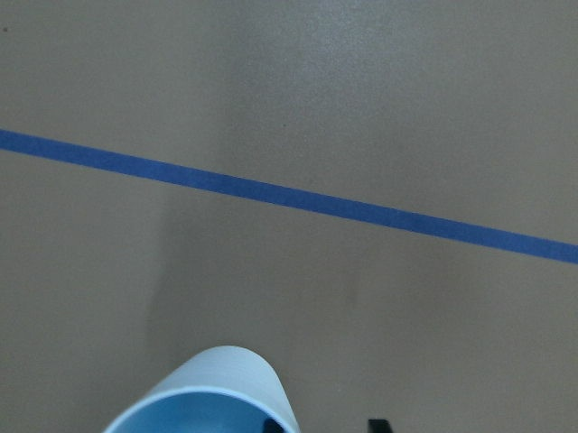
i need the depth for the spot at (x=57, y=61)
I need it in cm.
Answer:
21.2 cm
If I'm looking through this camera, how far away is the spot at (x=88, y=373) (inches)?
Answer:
8.3 in
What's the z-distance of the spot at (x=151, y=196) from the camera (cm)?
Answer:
21.4 cm
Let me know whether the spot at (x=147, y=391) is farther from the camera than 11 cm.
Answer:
yes
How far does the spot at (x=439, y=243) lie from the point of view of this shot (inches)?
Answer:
8.7 in
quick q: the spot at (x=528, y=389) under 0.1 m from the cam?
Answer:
no
